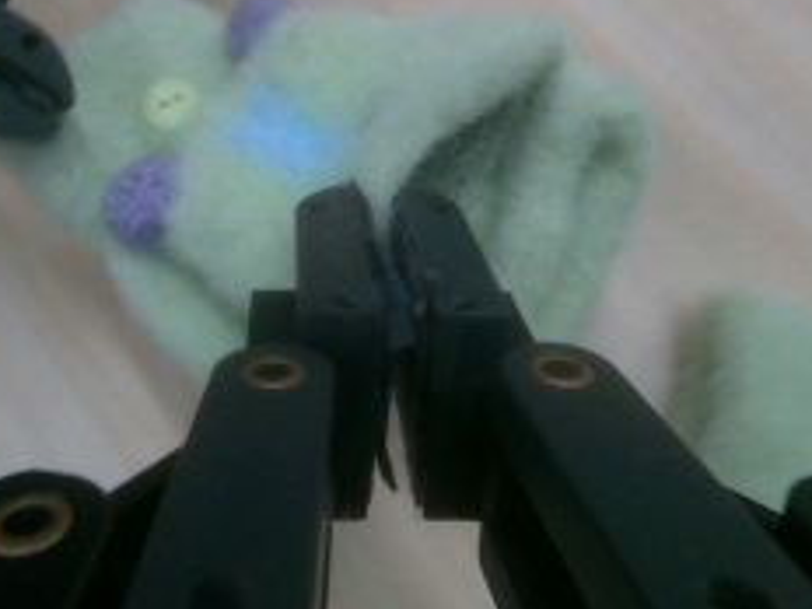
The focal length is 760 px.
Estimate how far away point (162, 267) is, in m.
0.115
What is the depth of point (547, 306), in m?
0.127
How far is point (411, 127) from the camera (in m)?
0.096
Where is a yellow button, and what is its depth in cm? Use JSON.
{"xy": [169, 103], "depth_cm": 13.3}
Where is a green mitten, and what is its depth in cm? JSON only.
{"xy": [253, 106], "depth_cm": 11.8}
